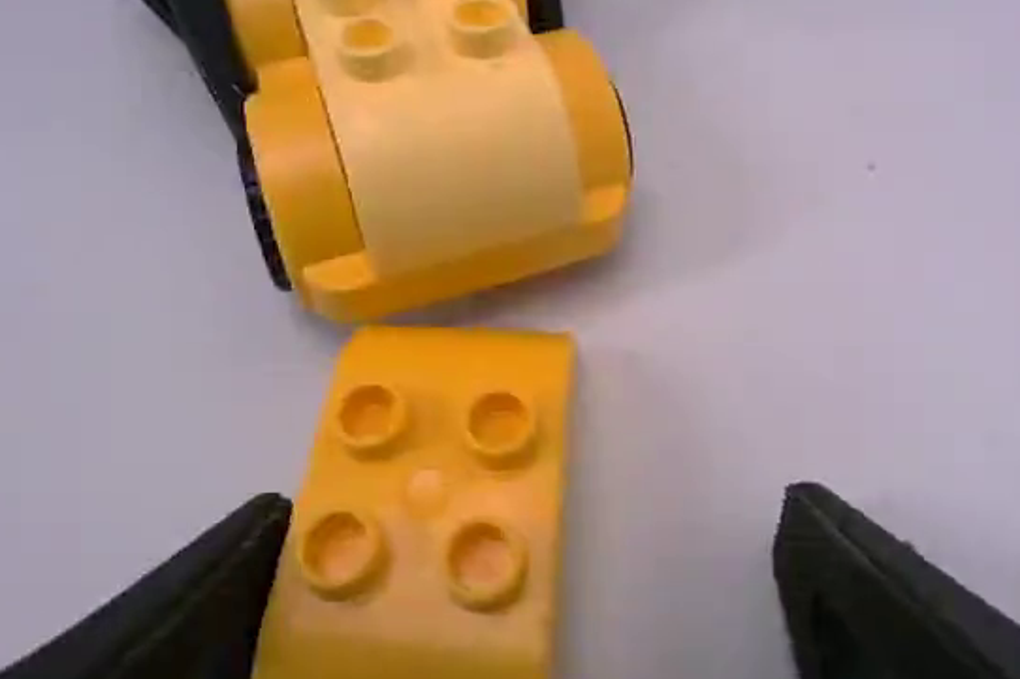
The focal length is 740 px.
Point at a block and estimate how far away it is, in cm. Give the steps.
Position in the image: (424, 508)
Opposite edges: (293, 511), (562, 527)
Size in the image = √((562 − 293)² + (527 − 511)²) = 269 px
Actual size ≈ 3.2 cm
Distance from the camera = focal length × actual size / size in the image = 740 × 3.2 / 269 = 8.8 cm
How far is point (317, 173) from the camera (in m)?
0.10
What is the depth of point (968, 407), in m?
0.11
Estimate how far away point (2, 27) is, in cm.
19.5
